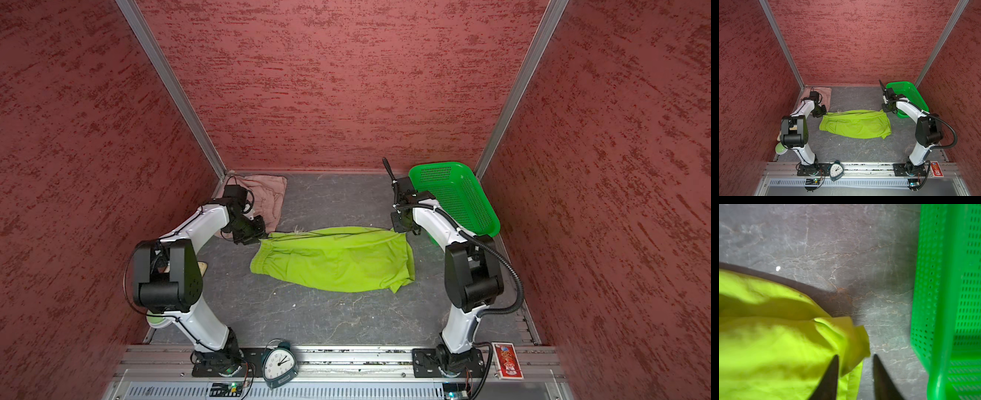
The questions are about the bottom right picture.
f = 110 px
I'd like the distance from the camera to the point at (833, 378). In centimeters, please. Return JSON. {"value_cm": 7.4}
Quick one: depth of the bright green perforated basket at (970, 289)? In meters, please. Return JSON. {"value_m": 0.181}
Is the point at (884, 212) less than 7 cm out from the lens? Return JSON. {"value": false}
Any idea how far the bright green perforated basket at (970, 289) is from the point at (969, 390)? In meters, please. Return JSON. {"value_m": 0.145}
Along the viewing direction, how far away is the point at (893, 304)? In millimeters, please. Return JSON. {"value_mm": 184}
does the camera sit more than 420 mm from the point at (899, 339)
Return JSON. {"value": false}
